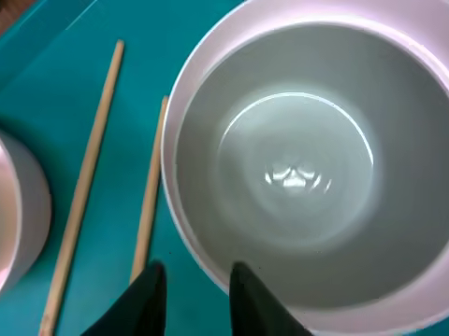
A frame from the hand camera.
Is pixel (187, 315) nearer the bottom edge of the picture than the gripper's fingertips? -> Yes
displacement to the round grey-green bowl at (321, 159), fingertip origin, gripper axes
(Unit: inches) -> Right: 2.7 in, up: 0.2 in, forward: 3.4 in
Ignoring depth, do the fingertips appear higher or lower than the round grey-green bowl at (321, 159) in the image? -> Lower
